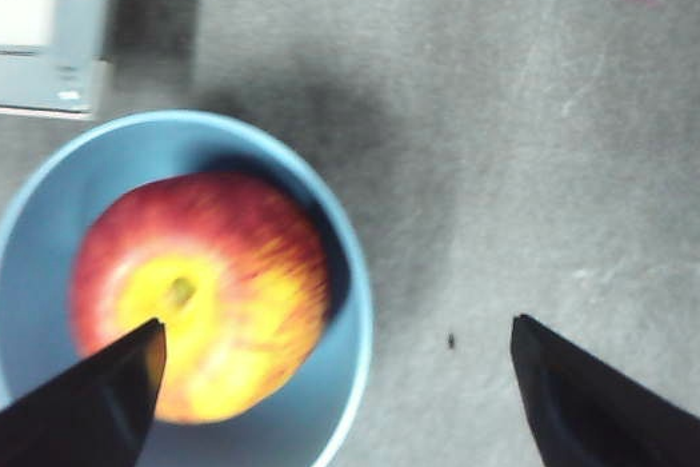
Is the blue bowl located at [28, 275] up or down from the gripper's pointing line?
down
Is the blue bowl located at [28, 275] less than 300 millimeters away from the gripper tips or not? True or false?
true
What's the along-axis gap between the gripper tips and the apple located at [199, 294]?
about 35 millimeters
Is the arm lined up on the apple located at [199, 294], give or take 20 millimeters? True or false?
false
